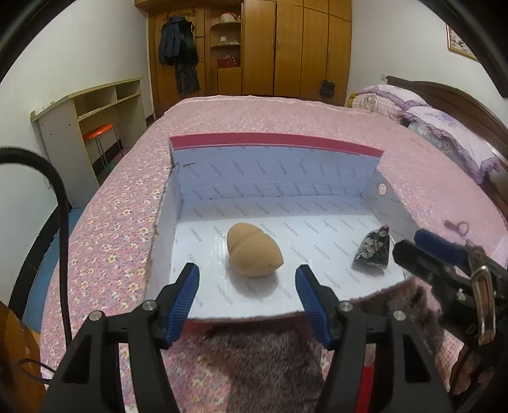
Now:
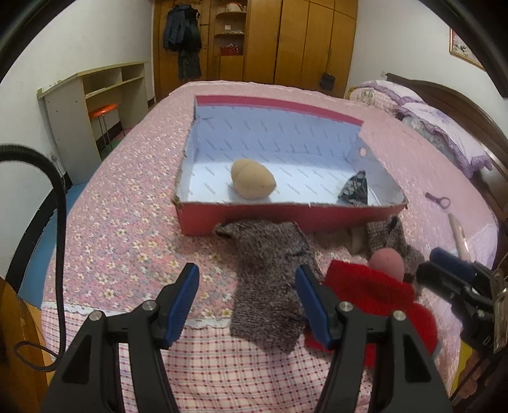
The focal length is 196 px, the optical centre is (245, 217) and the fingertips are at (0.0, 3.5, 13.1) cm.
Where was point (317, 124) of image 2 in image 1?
[329, 159]
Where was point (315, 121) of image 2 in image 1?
[326, 156]
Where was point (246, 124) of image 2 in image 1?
[238, 167]
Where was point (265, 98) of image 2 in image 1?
[260, 132]
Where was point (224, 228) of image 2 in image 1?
[211, 343]
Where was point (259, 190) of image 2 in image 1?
[262, 269]
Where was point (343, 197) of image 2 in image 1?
[360, 260]
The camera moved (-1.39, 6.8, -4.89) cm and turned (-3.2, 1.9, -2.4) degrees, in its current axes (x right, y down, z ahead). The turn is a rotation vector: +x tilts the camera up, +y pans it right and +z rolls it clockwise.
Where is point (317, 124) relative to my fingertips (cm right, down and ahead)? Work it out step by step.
Same point in image 1: (329, 159)
Lens distortion: too large to triangulate
Estimated depth ≈ 26.9 cm
Right of the camera ≈ 11.5 cm
Down from the camera ≈ -14.7 cm
From the fingertips = (right, down, depth) - fingertips = (11.5, -14.7, 26.9) - (0.0, 3.5, 13.1) = (11.5, -18.2, 13.8) cm
Between the fingers? no
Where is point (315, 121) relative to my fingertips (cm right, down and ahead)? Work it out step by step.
Same point in image 1: (326, 156)
Lens distortion: too large to triangulate
Estimated depth ≈ 26.6 cm
Right of the camera ≈ 11.0 cm
Down from the camera ≈ -15.0 cm
From the fingertips = (right, down, depth) - fingertips = (11.0, -15.0, 26.6) - (0.0, 3.5, 13.1) = (11.0, -18.5, 13.5) cm
Between the fingers? no
